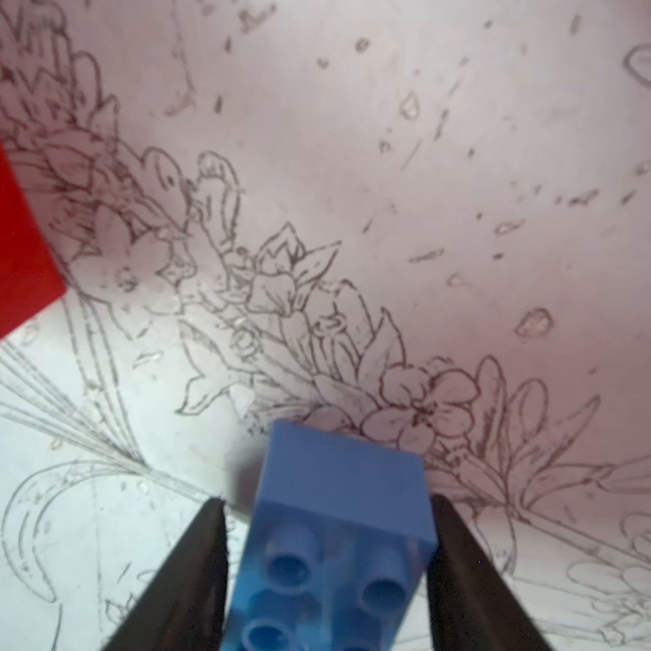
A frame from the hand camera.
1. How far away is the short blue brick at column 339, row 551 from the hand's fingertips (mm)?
23 mm
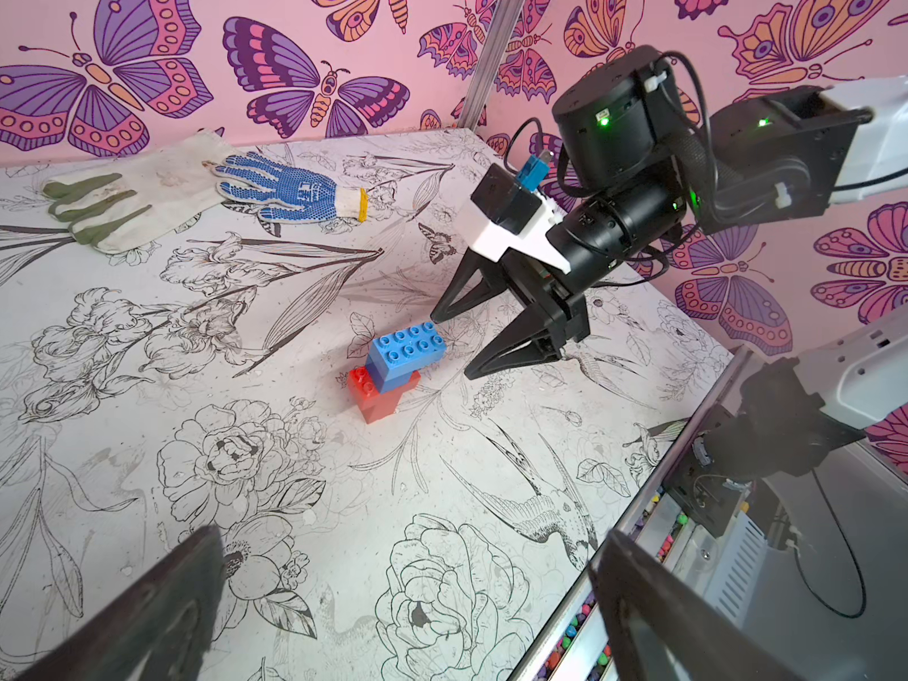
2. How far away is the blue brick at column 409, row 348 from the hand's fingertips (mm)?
244 mm
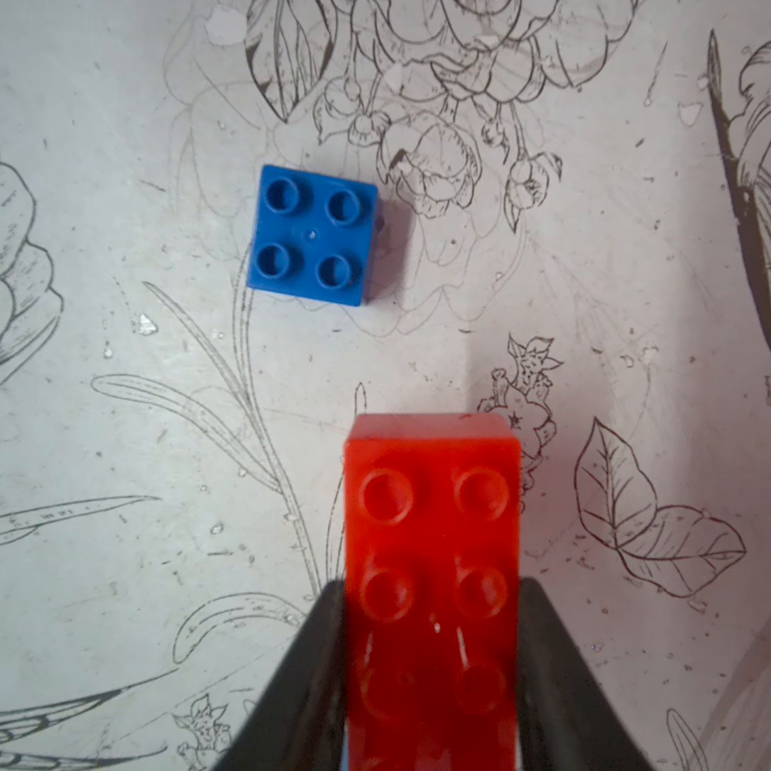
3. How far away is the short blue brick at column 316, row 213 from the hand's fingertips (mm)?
94 mm
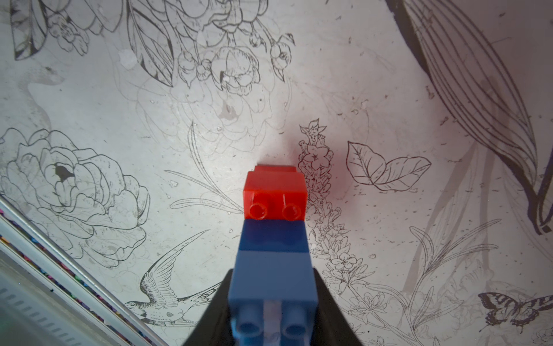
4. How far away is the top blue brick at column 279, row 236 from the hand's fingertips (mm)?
22 mm
